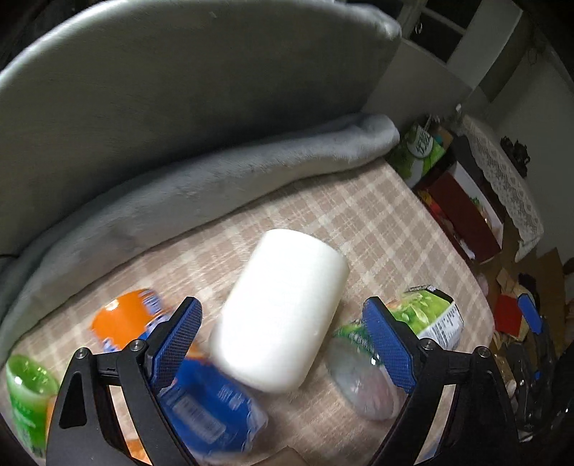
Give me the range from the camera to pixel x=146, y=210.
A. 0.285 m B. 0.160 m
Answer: B
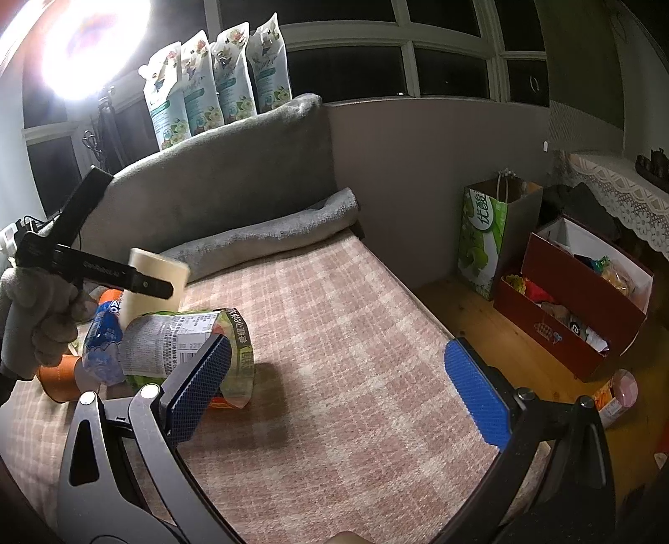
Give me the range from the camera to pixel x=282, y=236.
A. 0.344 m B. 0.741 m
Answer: A
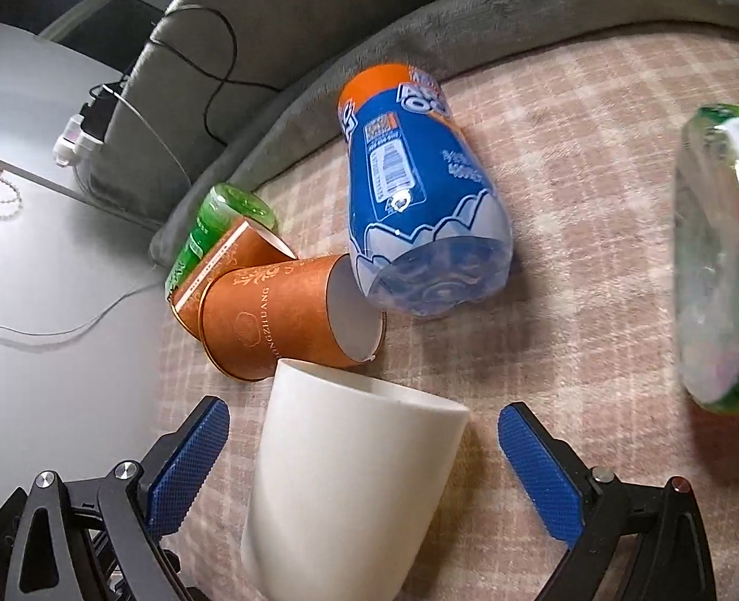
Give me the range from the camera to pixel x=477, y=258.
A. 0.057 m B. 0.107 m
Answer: B
